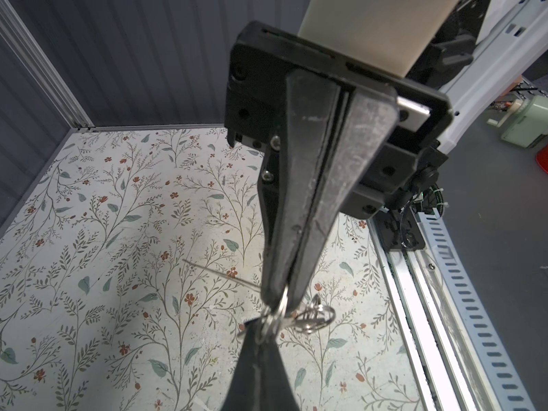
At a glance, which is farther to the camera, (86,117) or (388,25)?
(86,117)

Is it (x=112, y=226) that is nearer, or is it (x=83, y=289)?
(x=83, y=289)

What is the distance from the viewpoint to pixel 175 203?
1.511ft

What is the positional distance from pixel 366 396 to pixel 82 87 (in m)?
0.85

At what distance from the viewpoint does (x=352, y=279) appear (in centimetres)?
38.6

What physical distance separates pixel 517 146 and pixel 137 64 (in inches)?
35.44

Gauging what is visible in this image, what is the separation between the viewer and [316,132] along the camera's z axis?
0.09m

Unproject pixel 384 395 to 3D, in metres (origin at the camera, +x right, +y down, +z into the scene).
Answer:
(0.139, 0.226, 0.305)

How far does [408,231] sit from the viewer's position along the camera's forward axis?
1.376ft

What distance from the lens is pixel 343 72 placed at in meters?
0.10

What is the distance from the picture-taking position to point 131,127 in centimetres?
63.2

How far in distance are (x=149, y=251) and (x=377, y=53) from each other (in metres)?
0.43

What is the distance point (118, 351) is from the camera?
1.039ft

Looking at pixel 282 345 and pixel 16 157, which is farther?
pixel 16 157

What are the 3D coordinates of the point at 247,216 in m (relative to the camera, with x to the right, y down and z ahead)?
(-0.053, 0.020, 0.448)

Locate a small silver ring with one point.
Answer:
(274, 319)

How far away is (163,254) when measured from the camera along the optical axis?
40.0cm

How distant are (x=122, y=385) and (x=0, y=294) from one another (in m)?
0.27
